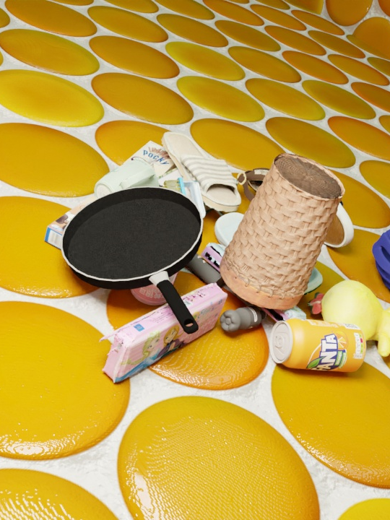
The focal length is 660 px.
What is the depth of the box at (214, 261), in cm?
115.6
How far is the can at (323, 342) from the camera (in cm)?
106.8
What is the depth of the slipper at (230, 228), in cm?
123.1
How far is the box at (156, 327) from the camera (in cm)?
98.3
